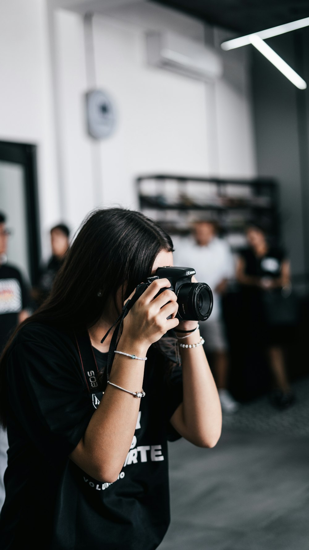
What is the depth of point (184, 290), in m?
0.958
